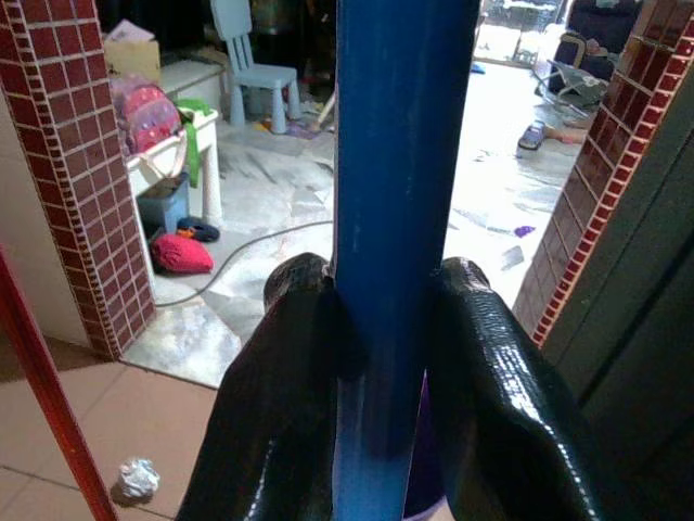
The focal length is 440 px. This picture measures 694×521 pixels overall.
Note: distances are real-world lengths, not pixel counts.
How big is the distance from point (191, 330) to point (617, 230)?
1007mm

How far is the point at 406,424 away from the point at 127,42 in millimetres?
1433

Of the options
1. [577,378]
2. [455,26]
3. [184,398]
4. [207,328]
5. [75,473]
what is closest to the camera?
[455,26]

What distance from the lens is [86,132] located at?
842mm

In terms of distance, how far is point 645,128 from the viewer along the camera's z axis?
0.57 meters

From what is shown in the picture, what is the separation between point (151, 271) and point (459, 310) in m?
1.30

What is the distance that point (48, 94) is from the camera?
2.433ft

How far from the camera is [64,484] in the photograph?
0.85 meters

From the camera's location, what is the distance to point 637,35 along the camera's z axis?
642 millimetres

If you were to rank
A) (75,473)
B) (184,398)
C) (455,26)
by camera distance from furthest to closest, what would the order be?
(184,398) > (75,473) > (455,26)

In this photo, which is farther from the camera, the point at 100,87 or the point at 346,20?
the point at 100,87

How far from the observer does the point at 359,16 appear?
62 millimetres

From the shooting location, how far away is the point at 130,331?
1.11 metres

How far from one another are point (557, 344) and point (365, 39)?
0.83m

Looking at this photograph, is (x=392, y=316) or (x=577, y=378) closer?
(x=392, y=316)

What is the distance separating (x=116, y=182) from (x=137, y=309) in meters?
0.34

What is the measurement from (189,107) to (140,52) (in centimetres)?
18.9

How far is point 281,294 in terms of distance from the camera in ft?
0.27

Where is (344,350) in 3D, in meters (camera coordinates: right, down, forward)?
(-0.001, 0.019, 0.086)

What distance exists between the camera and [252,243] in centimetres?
153.0

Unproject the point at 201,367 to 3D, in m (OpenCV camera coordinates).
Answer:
(-0.364, 0.278, 1.087)

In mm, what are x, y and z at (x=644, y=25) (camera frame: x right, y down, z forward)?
(417, -323, 622)

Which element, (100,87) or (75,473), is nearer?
(75,473)
